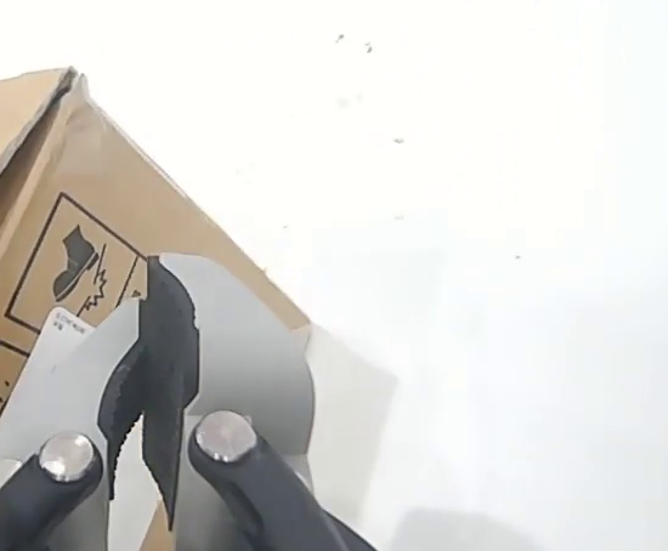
For this image, determine the depth of the spot at pixel (327, 336). Answer in a sentence.
The distance from the camera to the spot at pixel (327, 336) is 25.8 centimeters.

I want the depth gap: how far behind the spot at pixel (431, 515) is the spot at pixel (304, 331)? Answer in a sentence.
The difference in camera distance, the spot at pixel (304, 331) minus the spot at pixel (431, 515), is 4.3 centimeters.

What's the depth to the spot at pixel (575, 112)? Answer in a sentence.
The spot at pixel (575, 112) appears at a camera distance of 26.6 centimeters.

the depth at the spot at pixel (646, 285)? Answer in a sentence.
Along the camera's viewing axis, the spot at pixel (646, 285) is 22.8 centimeters out.

i need the depth for the spot at pixel (282, 500)
Answer in a sentence.
The spot at pixel (282, 500) has a depth from the camera of 7.6 centimeters.

30 centimeters — is the spot at pixel (603, 131) closer than that to the camera? Answer yes or no.
yes

